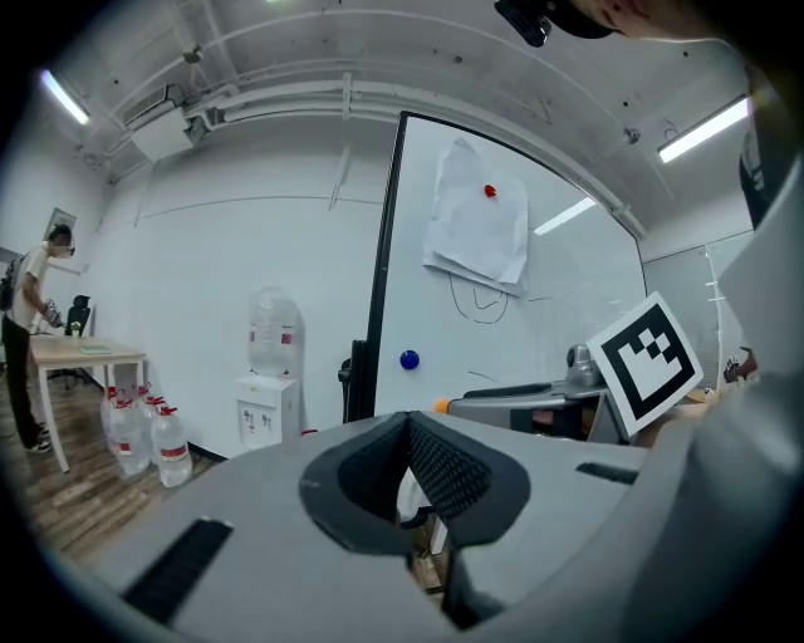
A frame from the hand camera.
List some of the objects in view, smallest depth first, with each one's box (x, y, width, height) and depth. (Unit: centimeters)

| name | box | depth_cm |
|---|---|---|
| blue magnet | [399, 350, 21, 20] | 27.8 |
| whiteboard | [366, 114, 280, 300] | 29.9 |
| white paper sheet | [425, 138, 103, 157] | 32.9 |
| white water dispenser | [236, 374, 64, 77] | 80.1 |
| clear plastic water jug | [249, 288, 53, 89] | 91.2 |

